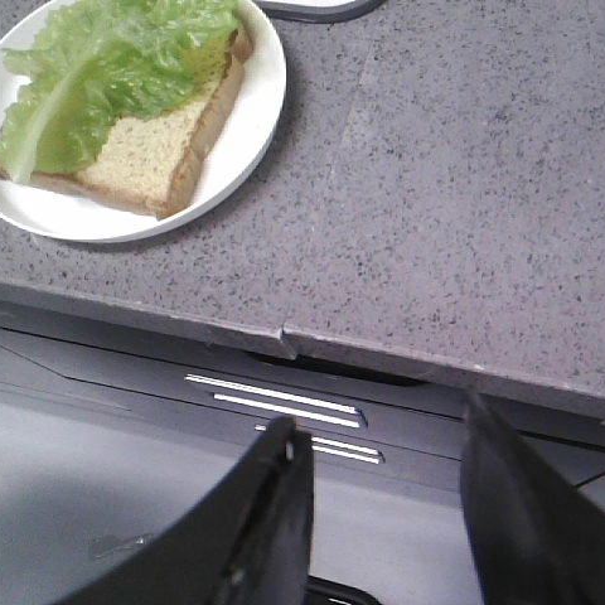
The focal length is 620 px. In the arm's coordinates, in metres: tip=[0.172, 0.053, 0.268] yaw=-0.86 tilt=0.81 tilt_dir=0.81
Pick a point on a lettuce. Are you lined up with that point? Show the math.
Lettuce: at (105, 62)
Going straight down, the gripper lands at: (427, 529)
Offset right in the picture: about -0.155 m
Offset up in the picture: about 0.230 m
Picture right, in the arm's axes = (cos(yaw), sin(yaw)) = (cos(-0.86), sin(-0.86)) = (0.652, -0.758)
Picture up, in the arm's axes = (-sin(yaw), cos(yaw)) = (0.758, 0.652)
Move = offset right * picture right + offset up * picture up = -0.155 * (0.652, -0.758) + 0.230 * (0.758, 0.652) = (0.073, 0.267) m
Goal = tip + move = (0.172, 0.053) + (0.073, 0.267) = (0.245, 0.320) m
Length of the move = sqrt(0.073^2 + 0.267^2) = 0.277 m
Lined up (within 0.02 m)? 0.277 >= 0.02, so no
